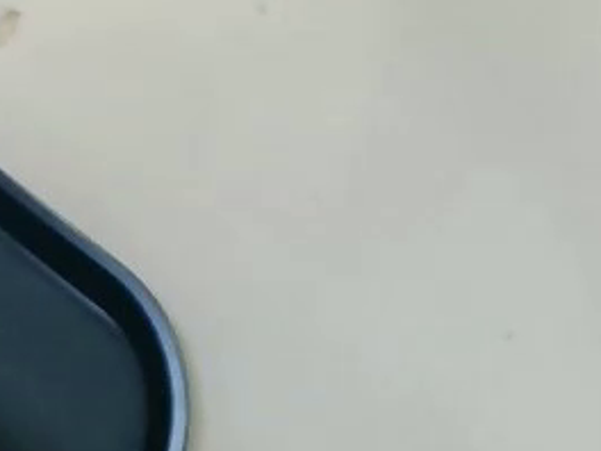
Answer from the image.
(1) Please compute the straight-line distance between pixel (303, 438) and pixel (260, 105). Measure in centimetres.
Solution: 11.4
(2) Please compute the straight-line distance between pixel (326, 415) and pixel (23, 320). Measure in centimetres.
Solution: 10.3
(3) Please compute the straight-line distance between pixel (42, 60) and pixel (71, 379). Measure in centimetres.
Solution: 11.8
(4) delta depth pixel (42, 60) vs pixel (71, 379)? Measure in centimetres.
Solution: 4.0
(5) Tell me how far into the scene pixel (326, 415) sits, measured from the camera. Measure in centimetres.
Solution: 25.3
(6) I need to know: is pixel (23, 320) over 10 cm from the camera?
Solution: yes
